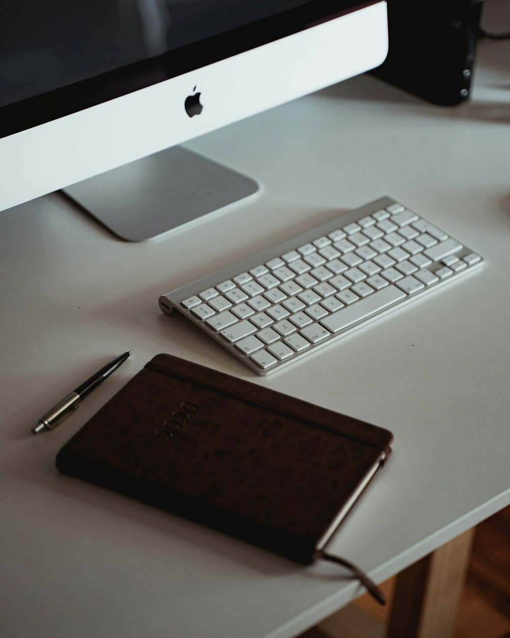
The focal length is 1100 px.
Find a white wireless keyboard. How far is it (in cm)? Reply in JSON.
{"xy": [323, 284], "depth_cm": 97.6}
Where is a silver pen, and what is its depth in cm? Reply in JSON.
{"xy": [77, 396], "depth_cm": 88.5}
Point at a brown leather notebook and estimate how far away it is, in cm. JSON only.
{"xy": [229, 456], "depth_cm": 80.6}
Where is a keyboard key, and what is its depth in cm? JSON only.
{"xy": [362, 309], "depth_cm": 95.4}
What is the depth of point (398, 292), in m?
0.971
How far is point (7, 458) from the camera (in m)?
0.847
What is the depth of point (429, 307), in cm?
97.3
